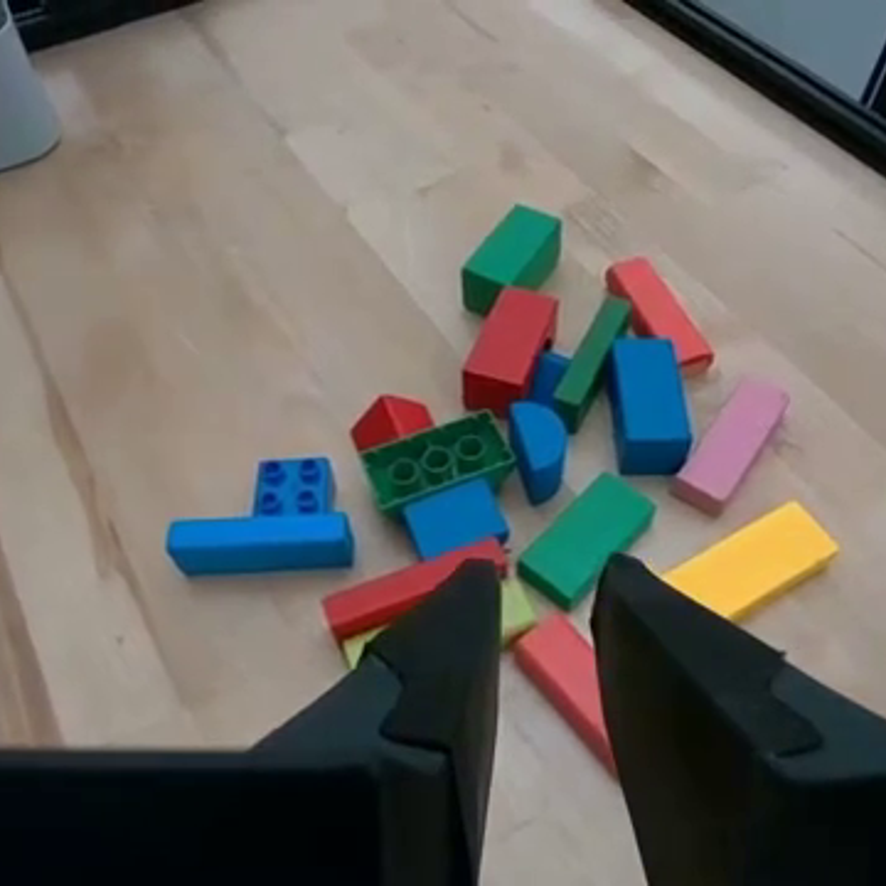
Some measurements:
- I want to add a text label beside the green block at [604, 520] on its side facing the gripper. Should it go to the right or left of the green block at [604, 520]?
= left
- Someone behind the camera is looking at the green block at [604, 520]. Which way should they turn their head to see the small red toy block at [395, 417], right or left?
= left
